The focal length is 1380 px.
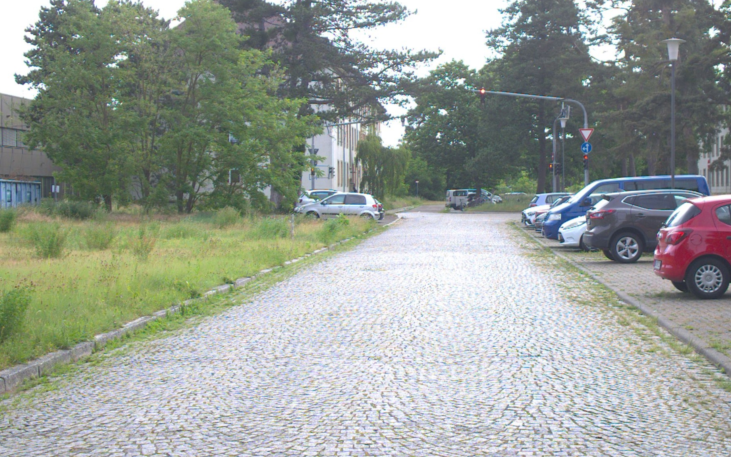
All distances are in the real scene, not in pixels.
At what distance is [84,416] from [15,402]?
1.41 m

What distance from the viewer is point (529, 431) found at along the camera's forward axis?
28.6ft

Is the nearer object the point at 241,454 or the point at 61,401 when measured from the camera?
the point at 241,454

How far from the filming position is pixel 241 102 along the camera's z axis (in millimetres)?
59350

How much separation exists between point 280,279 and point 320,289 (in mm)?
3175

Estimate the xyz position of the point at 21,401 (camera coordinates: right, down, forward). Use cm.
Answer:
(-267, 133, 1071)

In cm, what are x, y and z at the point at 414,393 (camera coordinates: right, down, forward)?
(37, 122, 1030)

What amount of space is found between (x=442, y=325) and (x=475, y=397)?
5.21 metres

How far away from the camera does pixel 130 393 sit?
10574 millimetres

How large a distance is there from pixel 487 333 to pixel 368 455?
645 cm

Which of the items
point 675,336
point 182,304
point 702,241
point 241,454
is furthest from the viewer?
point 702,241

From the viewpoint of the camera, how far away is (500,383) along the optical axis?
1078cm

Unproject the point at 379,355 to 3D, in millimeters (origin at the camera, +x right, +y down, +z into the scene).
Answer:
(135, 1170, 12828)

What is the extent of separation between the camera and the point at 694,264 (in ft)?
64.4

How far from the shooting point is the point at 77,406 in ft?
33.0

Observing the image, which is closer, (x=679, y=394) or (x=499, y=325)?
(x=679, y=394)

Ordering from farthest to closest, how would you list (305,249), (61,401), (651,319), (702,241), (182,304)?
(305,249) > (702,241) > (182,304) > (651,319) > (61,401)

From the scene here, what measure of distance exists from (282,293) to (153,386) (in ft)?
32.0

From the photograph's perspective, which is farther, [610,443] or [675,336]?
[675,336]

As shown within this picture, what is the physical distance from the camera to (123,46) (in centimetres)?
6060

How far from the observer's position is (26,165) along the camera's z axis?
198ft

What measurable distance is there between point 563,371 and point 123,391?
3622 millimetres

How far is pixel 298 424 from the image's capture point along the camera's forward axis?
8.97 metres
